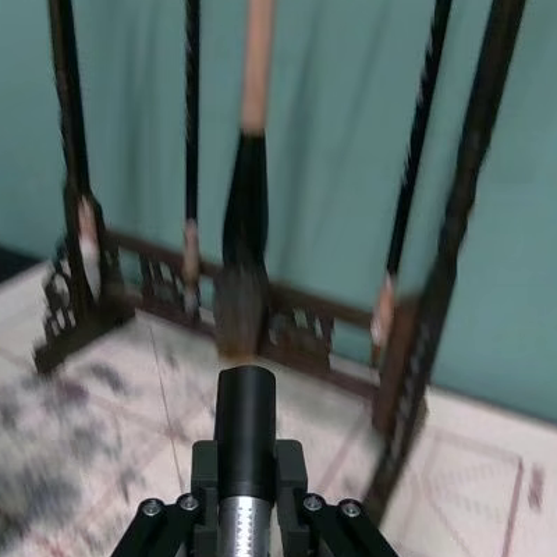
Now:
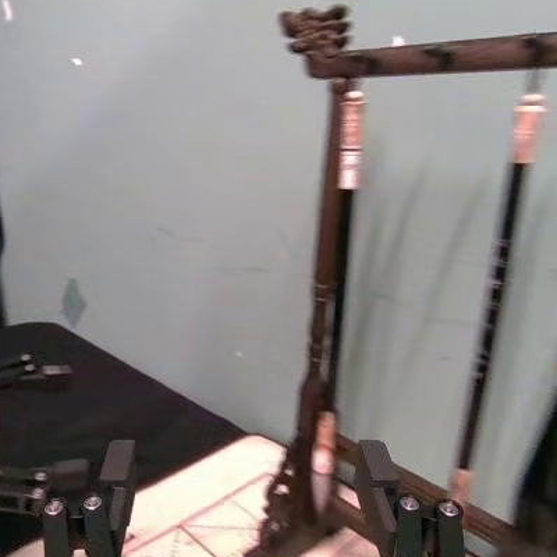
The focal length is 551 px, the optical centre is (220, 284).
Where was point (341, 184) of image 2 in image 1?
out of view
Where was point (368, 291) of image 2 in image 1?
[134, 102]
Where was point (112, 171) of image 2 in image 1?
out of view
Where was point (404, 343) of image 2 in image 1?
[170, 148]
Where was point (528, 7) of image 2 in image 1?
out of view
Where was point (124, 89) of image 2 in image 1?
out of view
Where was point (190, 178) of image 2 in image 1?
out of view
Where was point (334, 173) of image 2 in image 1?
out of view
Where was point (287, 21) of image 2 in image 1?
out of view
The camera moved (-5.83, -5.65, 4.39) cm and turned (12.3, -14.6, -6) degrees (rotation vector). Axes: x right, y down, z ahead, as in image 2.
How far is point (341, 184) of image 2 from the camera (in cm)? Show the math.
In image 1: out of view, so can't triangulate
Depth by eye ≈ 29.4 cm
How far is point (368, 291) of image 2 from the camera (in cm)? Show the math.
In image 1: (134, 102)
Lens distortion: small
Without the rotation = (134, 102) rotated by (-12.3, 14.6, 6) degrees = (289, 227)
Disparity in x = 289 - 368 = -79 px
Pixels from centre = 289 - 220 = 69 px
Depth = (focal length * move right - pixels from centre * move ahead) / disparity = (551 * (-5.83) - 69 * 4.39) / (-79) = (-3212.33 - 302.91) / (-79) = -3515.24 / (-79) = 44.5 cm
